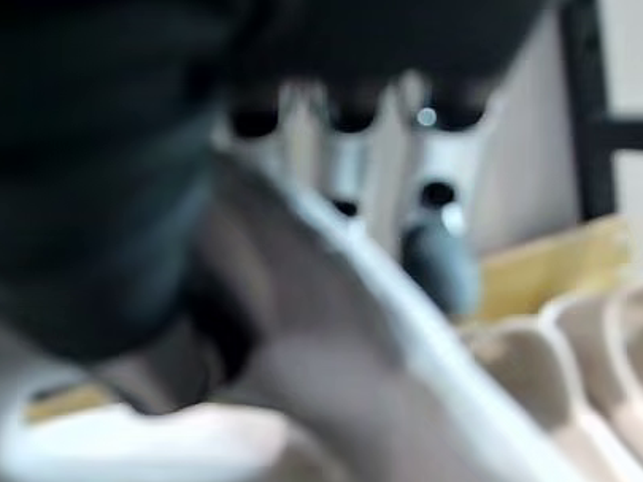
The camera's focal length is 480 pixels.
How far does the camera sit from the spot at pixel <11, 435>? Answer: 10.6 cm
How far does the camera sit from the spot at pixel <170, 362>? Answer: 8.7 cm
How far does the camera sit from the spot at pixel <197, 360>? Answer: 9.3 cm
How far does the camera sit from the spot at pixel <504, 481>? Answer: 6.6 cm
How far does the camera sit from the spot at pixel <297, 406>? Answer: 10.4 cm
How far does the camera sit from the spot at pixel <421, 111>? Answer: 12.3 cm
